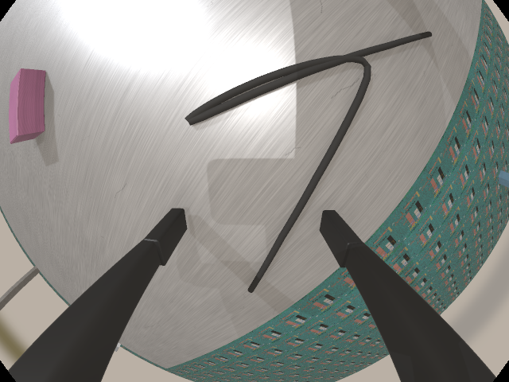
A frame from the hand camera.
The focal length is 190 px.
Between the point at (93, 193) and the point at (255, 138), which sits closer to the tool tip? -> The point at (255, 138)
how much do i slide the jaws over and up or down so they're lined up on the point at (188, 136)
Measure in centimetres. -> 3.7 centimeters to the left, 4.9 centimeters up
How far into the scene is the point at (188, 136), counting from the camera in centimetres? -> ~10.1 centimeters
